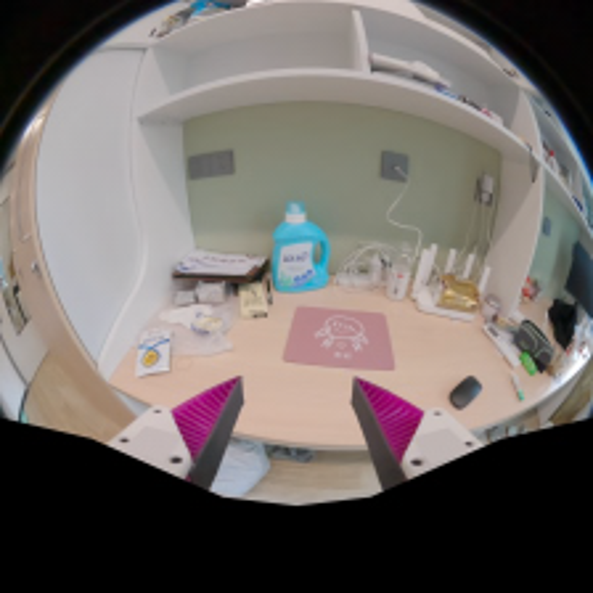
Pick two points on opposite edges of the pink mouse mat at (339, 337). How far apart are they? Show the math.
True size ≈ 25.9 cm
Opposite edges: (290, 334), (391, 342)
Apparent size = √((391 - 290)² + (342 - 334)²) = 101 px
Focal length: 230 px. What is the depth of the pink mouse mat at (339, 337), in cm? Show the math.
Depth = focal length · true size / apparent size = 230 · 25.9 / 101 = 59.0 cm
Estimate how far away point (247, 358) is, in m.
0.513
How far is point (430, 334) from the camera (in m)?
0.567
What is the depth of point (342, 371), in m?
0.483
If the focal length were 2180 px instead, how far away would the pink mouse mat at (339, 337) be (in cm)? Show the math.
Depth = focal length · true size / apparent size = 2180 · 25.9 / 101 = 559.0 cm
